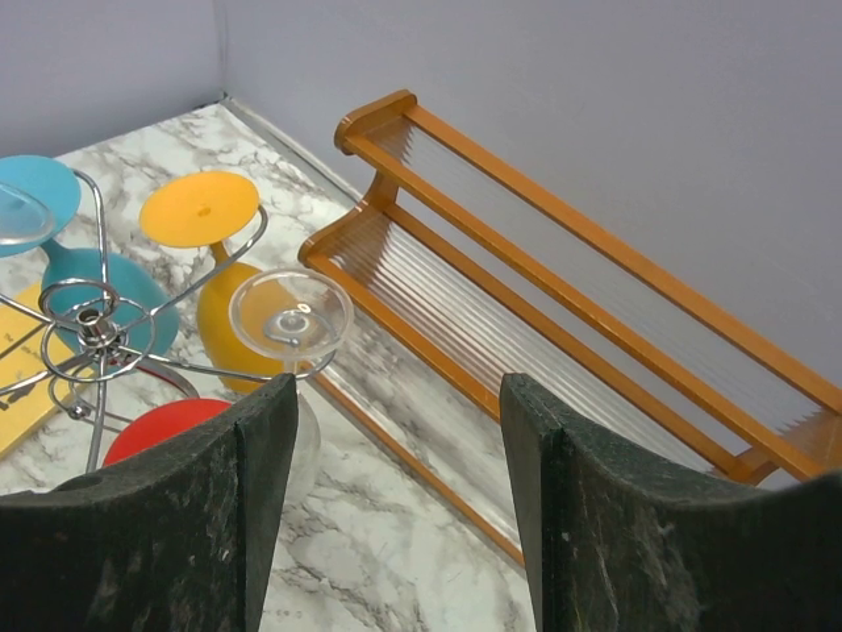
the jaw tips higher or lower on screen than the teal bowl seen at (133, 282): lower
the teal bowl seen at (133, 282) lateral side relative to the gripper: left
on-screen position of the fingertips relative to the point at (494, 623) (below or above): above
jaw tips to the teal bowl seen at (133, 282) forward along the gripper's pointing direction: 19.4 centimetres
